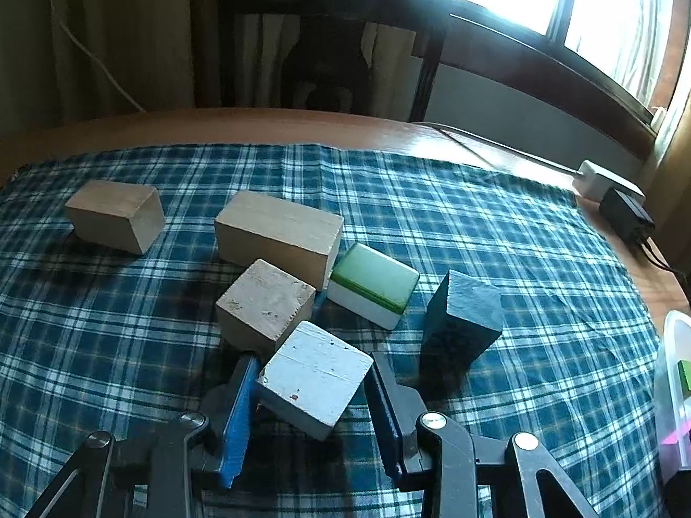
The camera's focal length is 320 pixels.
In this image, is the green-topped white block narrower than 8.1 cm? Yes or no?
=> yes
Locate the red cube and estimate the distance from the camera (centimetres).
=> I'd need a view that shows the red cube, and this one doesn't.
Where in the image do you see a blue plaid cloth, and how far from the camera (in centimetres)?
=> (49, 339), 12.7 cm
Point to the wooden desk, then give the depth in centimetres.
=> (205, 123), 29.6 cm
